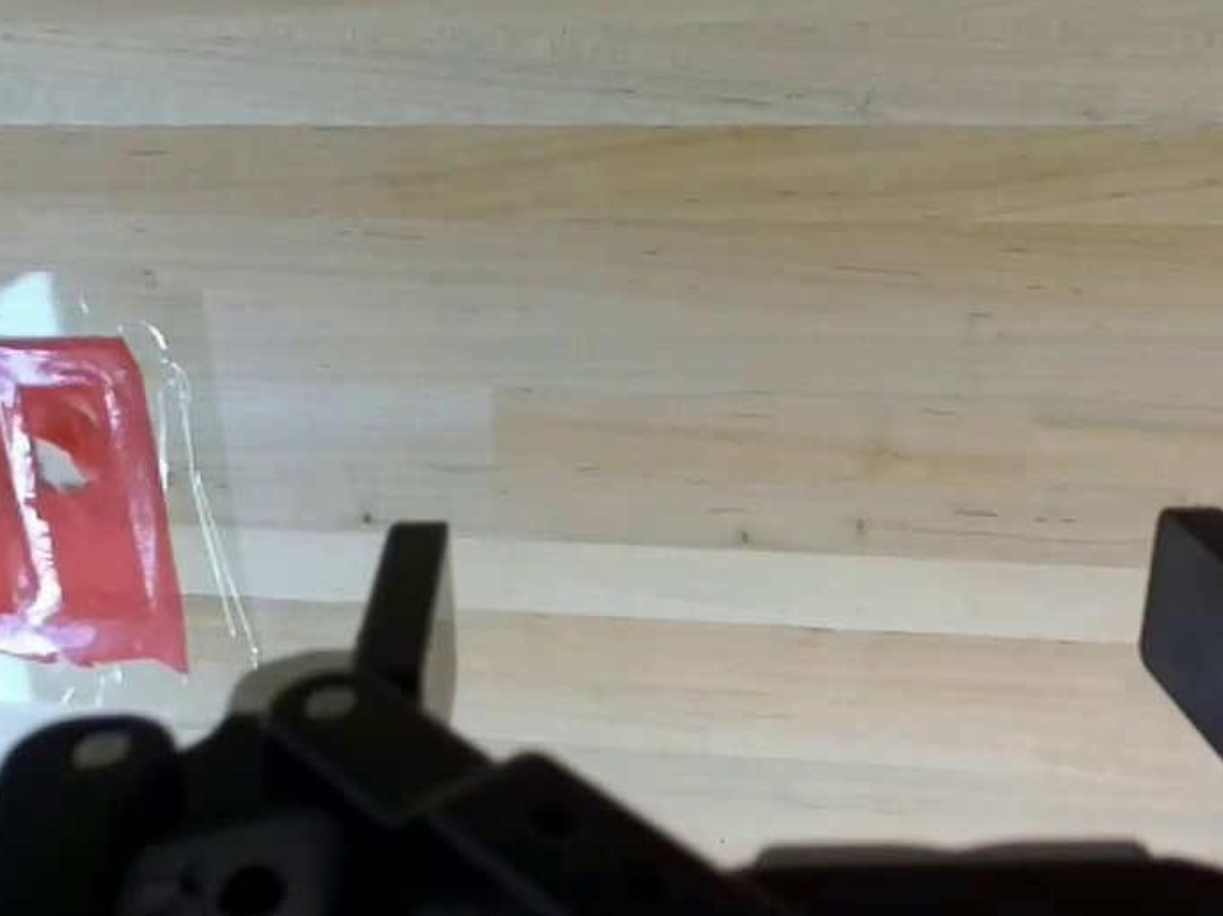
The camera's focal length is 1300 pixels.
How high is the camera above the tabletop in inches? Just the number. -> 17.9
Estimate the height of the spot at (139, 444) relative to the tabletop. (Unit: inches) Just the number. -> 0.0
